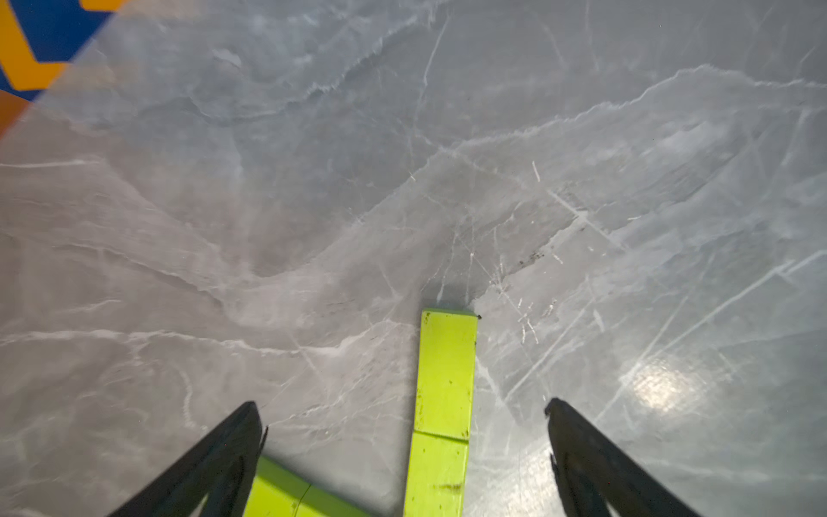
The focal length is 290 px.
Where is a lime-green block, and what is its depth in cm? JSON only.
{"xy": [449, 329], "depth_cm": 15.8}
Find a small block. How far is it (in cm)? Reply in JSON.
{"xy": [280, 489], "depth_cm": 16.9}
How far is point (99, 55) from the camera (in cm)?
23.3
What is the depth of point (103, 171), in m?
0.23
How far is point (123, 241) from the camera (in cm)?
21.7
